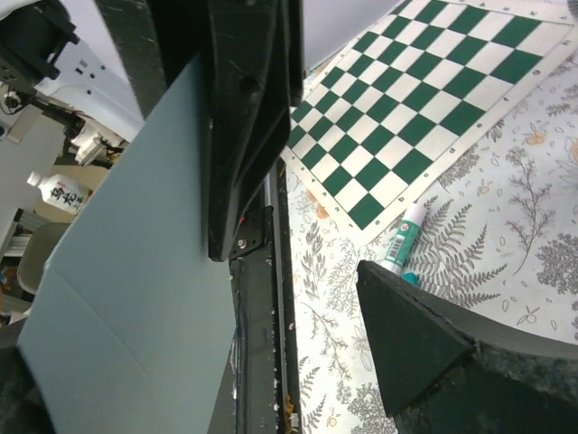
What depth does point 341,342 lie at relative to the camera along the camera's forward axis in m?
0.423

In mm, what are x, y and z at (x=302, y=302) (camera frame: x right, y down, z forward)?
(15, 105, 482)

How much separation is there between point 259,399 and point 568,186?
378 mm

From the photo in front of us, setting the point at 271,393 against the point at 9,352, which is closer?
the point at 9,352

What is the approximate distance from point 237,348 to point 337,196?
9.41 inches

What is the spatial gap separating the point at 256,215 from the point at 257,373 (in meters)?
0.237

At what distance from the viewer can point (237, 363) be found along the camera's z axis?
498 mm

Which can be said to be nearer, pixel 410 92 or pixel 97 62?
pixel 97 62

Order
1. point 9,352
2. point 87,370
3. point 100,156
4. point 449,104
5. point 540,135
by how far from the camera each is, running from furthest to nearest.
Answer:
point 100,156 → point 449,104 → point 540,135 → point 87,370 → point 9,352

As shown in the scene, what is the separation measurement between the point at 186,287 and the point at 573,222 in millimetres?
334

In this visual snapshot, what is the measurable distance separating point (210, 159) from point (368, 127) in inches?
16.61

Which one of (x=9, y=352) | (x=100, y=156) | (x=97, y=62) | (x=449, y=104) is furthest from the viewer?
(x=100, y=156)

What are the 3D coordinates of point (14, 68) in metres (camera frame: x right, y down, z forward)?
(-0.270, -0.147, 0.361)

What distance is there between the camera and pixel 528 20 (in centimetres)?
46.2

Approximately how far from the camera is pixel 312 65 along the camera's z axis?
0.715m

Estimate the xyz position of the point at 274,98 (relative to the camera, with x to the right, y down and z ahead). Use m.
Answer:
(-0.007, -0.054, 0.177)

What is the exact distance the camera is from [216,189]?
0.534 ft

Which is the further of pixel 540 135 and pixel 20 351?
pixel 540 135

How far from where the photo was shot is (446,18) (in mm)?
548

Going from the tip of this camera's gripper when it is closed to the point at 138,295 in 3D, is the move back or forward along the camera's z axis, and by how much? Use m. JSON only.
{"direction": "back", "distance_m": 0.034}

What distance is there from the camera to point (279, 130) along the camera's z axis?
0.656 feet

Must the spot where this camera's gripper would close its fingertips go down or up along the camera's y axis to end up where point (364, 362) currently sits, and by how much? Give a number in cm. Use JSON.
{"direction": "down", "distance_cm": 12.6}

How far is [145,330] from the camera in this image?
0.398 ft

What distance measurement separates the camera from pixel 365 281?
142mm

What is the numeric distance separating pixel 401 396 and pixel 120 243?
0.087m

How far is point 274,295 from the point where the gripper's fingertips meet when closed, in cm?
37.7

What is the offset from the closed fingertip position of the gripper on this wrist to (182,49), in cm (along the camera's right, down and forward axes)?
(-2.9, -8.7, 0.4)
